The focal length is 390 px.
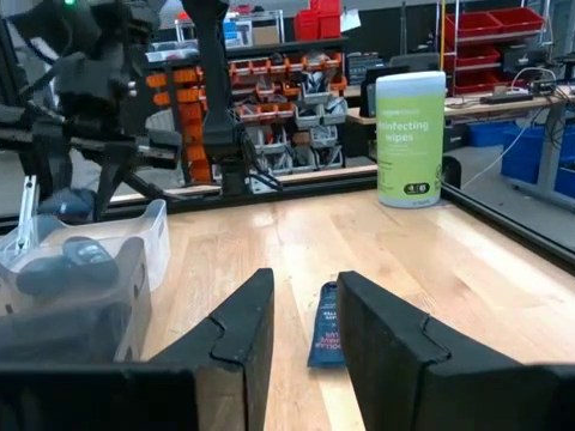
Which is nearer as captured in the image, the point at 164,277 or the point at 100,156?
the point at 100,156

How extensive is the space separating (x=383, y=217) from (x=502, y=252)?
0.187 meters

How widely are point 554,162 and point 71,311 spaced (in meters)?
3.046

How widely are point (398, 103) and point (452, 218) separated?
19.6 centimetres

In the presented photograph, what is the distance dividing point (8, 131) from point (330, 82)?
2077 millimetres

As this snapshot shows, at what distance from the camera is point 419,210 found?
2.165ft

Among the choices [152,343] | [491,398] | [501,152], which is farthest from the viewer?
[501,152]

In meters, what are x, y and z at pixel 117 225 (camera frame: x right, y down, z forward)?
(-0.321, 0.019, 0.714)

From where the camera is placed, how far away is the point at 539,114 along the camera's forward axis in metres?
2.729

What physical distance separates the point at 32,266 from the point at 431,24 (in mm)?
4099

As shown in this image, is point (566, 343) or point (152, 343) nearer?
point (566, 343)

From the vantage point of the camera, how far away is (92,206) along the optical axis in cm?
36.6

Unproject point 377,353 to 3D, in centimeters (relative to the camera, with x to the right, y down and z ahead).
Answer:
(1.7, 2.6, 7.3)

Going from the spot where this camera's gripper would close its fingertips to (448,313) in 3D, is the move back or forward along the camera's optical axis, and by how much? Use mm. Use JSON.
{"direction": "forward", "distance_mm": 279}

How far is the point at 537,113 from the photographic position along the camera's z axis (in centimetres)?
273.8

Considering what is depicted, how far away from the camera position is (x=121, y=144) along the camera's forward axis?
372 millimetres

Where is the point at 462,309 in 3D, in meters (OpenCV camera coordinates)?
(0.173, 0.093, 0.393)

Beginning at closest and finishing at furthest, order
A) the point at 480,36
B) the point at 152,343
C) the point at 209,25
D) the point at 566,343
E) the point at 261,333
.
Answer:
the point at 261,333, the point at 566,343, the point at 152,343, the point at 209,25, the point at 480,36

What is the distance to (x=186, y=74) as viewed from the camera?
8.084ft

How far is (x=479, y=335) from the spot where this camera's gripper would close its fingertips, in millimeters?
311

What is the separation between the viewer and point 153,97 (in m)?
2.682

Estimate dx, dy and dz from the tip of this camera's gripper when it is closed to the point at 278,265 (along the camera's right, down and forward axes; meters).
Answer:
(-0.017, 0.047, 0.410)

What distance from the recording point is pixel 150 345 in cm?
38.0

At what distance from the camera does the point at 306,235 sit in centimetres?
60.2

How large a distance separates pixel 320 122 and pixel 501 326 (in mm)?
1939

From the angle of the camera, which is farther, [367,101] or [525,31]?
[525,31]

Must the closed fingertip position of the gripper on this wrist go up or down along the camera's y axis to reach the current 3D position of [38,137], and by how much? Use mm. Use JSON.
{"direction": "up", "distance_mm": 94}
